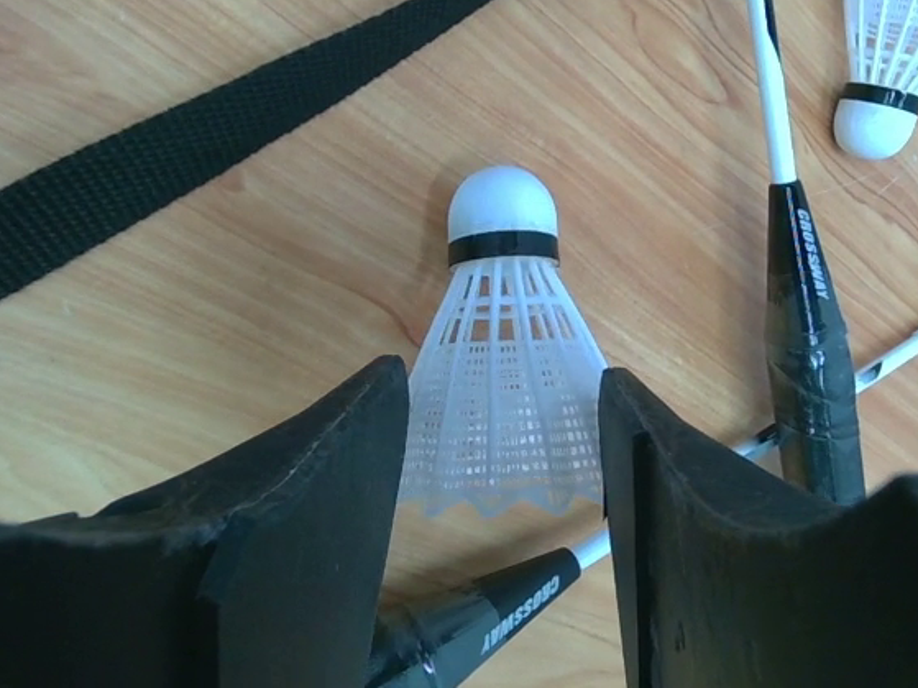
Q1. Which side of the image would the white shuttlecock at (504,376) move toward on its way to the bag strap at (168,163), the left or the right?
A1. left

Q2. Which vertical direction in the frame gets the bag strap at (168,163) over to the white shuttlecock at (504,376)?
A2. down

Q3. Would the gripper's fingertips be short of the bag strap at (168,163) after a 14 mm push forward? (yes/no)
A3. Yes

